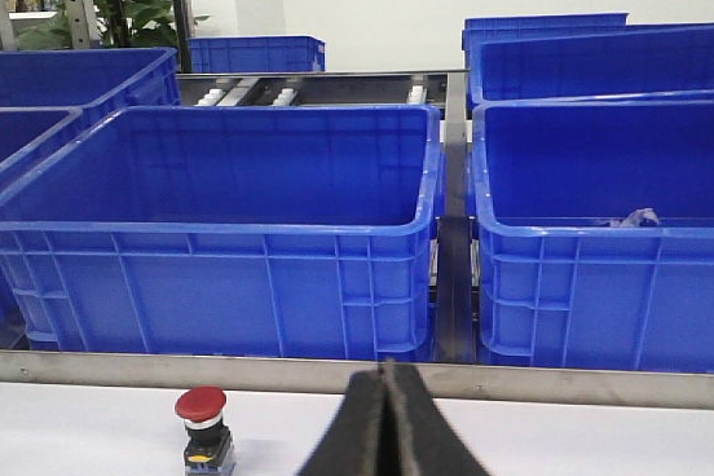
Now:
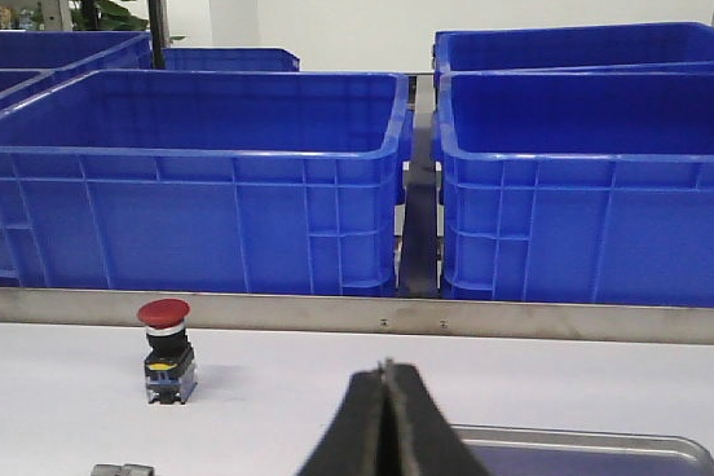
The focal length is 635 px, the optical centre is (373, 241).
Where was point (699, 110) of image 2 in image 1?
out of view
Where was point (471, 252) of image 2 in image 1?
[508, 320]
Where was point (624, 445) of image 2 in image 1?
out of view
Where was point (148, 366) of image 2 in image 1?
[187, 458]
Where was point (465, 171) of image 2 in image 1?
[501, 243]
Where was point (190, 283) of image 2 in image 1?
[225, 346]
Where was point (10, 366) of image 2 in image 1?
[55, 440]
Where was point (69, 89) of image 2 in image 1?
[98, 134]
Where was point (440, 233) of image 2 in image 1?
[475, 283]
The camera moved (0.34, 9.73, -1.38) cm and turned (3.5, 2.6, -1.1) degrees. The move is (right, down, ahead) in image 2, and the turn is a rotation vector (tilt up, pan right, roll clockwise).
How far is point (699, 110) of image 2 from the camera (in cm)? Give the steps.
Same point in image 1: out of view, so can't triangulate
Depth by eye ≈ 80.0 cm
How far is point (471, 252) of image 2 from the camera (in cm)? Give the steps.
Same point in image 1: (508, 320)
Lens distortion: small
Without the rotation = (508, 320) rotated by (-3.5, -2.6, 1.1) degrees = (477, 361)
Disparity in y = 361 − 252 = 109 px
Pixels from centre = 361 − 241 = 120 px
Depth = (focal length × move down − pixels from centre × move ahead) ÷ disparity = (635 × 9.73 − 120 × (-1.38)) ÷ 109 = (6178.55 − (-165.6)) ÷ 109 = 6344.15 ÷ 109 = 58.2 cm
